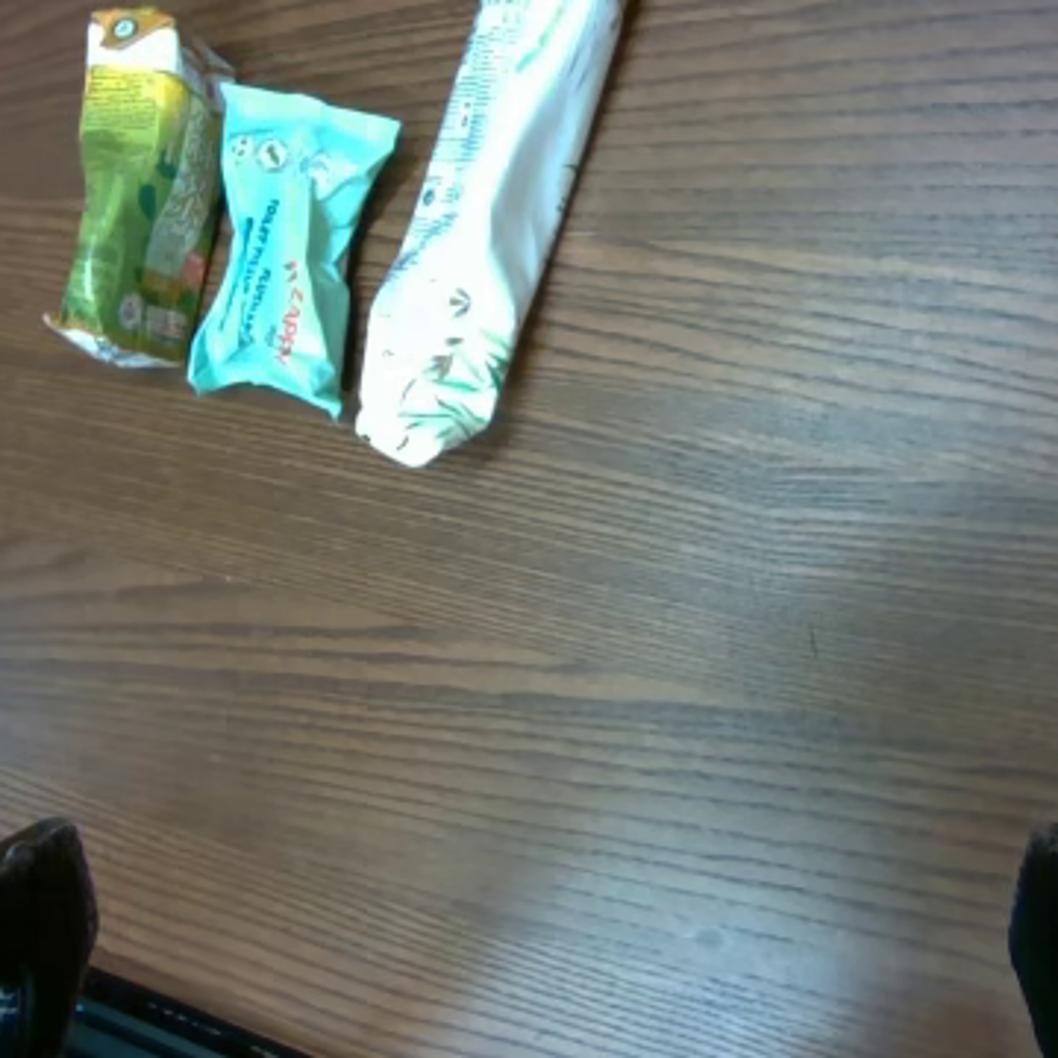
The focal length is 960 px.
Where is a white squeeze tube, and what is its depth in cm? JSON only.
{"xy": [527, 92], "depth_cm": 33.3}
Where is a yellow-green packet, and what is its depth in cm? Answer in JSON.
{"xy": [160, 74], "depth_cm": 36.3}
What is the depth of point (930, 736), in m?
0.33
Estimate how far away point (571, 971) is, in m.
0.38
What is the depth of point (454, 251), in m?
0.35
